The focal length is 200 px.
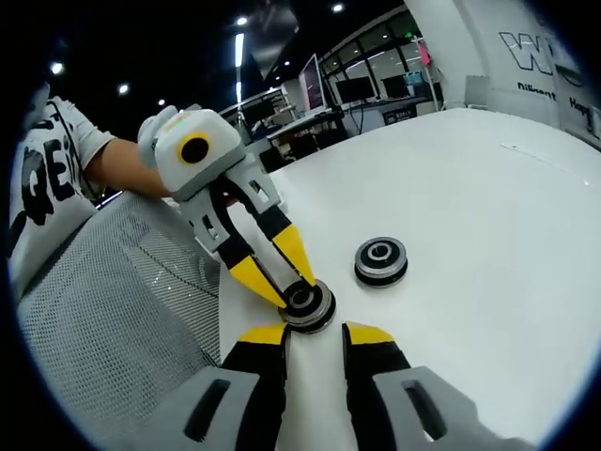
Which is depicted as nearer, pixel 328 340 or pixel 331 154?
pixel 328 340

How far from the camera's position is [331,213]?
25.8cm

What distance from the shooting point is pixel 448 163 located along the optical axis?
25.4cm

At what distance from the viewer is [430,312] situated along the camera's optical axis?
10.7cm

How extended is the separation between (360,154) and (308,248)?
315mm

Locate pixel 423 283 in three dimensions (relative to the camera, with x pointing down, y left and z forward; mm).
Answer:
(39, -86, 127)

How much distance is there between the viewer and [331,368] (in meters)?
0.104

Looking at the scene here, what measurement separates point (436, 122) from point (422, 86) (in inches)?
81.76

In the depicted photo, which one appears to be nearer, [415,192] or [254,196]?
[254,196]

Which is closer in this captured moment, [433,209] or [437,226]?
[437,226]

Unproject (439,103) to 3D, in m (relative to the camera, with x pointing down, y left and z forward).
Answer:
(-1.572, -1.616, 1.686)

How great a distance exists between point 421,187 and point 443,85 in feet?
8.318

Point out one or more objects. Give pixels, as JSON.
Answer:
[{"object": "dark rubber ring", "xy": [328, 306]}]

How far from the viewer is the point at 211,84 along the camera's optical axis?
2.880 metres

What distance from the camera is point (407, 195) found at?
0.741 feet

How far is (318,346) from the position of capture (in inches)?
4.76

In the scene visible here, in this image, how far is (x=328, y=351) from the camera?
0.378ft

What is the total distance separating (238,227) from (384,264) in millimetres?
273
